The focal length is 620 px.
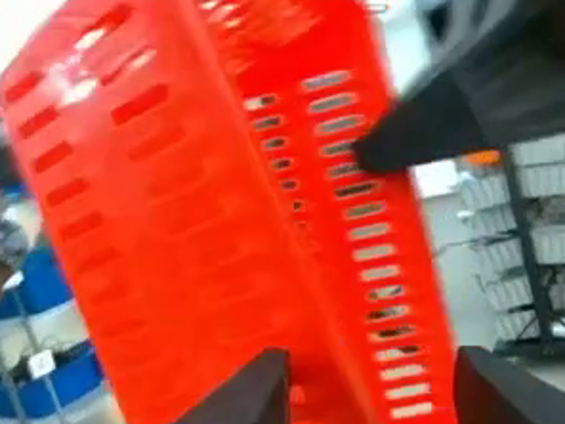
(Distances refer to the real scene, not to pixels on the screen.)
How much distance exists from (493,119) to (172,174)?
0.352ft

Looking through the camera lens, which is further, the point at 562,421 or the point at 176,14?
the point at 176,14

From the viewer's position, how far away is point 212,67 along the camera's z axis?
110 millimetres

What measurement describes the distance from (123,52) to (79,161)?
0.024m

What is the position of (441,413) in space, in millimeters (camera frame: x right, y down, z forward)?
(63, 80, 236)

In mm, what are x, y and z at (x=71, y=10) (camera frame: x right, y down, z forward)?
(-39, -37, 120)

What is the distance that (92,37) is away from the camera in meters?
0.120

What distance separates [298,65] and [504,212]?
2524mm

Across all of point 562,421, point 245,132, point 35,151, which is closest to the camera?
point 562,421

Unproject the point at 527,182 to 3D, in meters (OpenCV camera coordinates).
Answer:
(0.994, -0.118, 2.468)

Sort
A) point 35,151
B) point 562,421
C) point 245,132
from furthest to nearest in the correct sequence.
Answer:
1. point 35,151
2. point 245,132
3. point 562,421

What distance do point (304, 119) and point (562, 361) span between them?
2671 millimetres

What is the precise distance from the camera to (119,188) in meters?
0.123

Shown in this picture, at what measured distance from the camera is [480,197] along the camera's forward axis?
2.591 m

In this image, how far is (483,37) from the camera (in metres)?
0.176

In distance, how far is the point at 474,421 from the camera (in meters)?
0.091

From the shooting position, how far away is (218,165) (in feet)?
0.369

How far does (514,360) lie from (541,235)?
56.4cm

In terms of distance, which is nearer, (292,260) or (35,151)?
(292,260)

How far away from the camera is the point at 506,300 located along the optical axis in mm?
2604

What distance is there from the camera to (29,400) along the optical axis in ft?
11.299

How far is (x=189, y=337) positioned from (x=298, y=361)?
0.022 meters

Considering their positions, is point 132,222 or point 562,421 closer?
point 562,421
